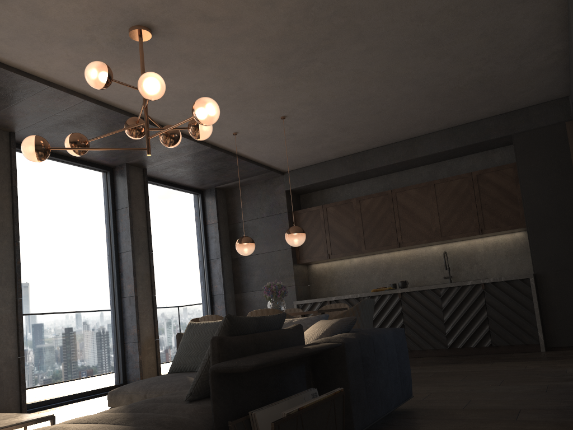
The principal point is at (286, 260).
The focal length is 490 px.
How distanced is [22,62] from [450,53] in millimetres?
3818

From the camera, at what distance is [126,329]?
257 inches

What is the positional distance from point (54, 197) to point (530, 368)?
5.63 metres

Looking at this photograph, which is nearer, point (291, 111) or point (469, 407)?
point (469, 407)

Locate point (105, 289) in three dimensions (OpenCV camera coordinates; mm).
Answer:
(-2367, 377, 6461)

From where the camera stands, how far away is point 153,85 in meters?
3.38

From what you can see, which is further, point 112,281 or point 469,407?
point 112,281

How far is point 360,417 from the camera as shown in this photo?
273 centimetres

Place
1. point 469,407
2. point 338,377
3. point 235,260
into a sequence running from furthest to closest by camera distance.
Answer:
point 235,260 → point 469,407 → point 338,377

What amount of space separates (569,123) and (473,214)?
155 centimetres

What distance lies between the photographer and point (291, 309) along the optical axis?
6.54m

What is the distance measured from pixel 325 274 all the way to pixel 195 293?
2.14 m

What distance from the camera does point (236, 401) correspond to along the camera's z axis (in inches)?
85.3

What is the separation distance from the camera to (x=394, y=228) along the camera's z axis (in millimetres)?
7206

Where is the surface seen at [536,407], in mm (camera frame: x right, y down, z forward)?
(1613, 949, 3191)

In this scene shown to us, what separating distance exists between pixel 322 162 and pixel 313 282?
77.7 inches

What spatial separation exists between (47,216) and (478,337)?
5544 millimetres

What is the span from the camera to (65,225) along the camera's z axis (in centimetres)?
607

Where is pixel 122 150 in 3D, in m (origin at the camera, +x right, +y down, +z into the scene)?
(-2.06, -1.38, 6.22)

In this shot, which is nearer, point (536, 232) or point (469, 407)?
point (469, 407)

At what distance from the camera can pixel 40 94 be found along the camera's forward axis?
4.59m

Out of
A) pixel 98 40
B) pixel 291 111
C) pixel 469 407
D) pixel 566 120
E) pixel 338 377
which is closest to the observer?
pixel 338 377

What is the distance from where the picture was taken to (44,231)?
19.1ft
